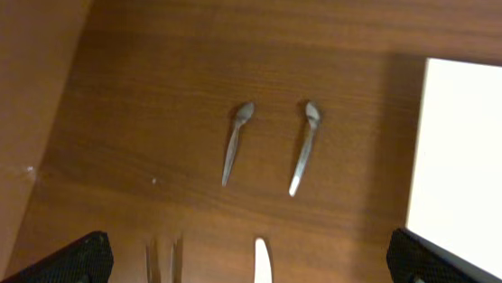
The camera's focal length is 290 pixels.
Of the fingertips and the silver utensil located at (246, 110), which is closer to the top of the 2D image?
The silver utensil located at (246, 110) is closer to the top edge than the fingertips.

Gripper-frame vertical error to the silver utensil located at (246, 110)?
Shift 3.3 in down.

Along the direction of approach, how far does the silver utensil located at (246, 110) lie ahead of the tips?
Estimated 14.1 in.

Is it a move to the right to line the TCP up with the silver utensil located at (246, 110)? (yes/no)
no

